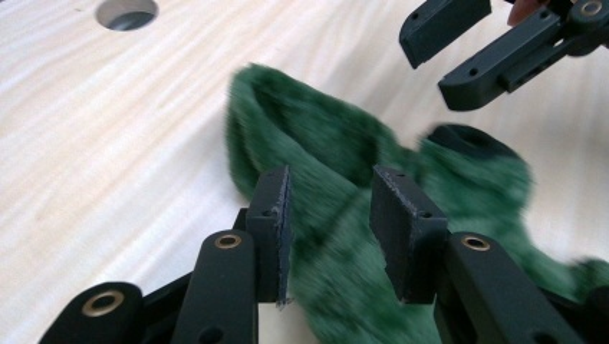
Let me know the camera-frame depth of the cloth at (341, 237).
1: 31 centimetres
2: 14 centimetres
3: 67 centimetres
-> 2: 14 centimetres
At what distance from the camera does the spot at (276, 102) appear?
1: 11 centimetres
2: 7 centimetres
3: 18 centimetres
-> 3: 18 centimetres
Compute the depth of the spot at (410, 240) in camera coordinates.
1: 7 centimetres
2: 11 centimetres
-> 1: 7 centimetres
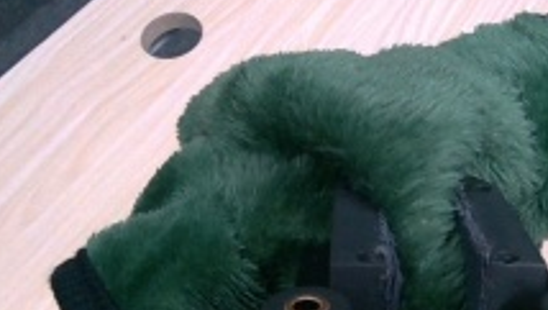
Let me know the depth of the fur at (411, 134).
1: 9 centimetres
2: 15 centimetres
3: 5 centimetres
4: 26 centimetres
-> 1: 9 centimetres
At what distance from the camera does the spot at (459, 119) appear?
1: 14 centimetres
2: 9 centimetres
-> 2: 9 centimetres
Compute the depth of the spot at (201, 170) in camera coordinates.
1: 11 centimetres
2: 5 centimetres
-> 1: 11 centimetres
